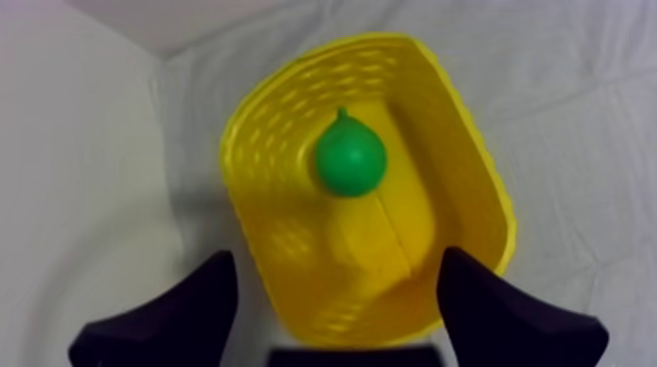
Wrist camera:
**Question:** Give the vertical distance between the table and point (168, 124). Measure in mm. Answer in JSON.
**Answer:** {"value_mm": 0}

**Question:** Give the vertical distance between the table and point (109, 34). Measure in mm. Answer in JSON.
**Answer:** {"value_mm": 103}

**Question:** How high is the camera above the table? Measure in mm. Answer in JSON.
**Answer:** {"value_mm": 382}

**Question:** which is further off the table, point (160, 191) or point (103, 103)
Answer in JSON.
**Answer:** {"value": "point (103, 103)"}

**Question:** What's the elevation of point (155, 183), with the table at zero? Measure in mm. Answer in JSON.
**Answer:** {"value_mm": 24}

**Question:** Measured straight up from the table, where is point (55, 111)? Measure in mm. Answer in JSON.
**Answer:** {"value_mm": 179}

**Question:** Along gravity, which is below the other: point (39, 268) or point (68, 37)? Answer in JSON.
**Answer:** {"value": "point (68, 37)"}

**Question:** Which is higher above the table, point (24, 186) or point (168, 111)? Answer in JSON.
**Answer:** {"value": "point (24, 186)"}

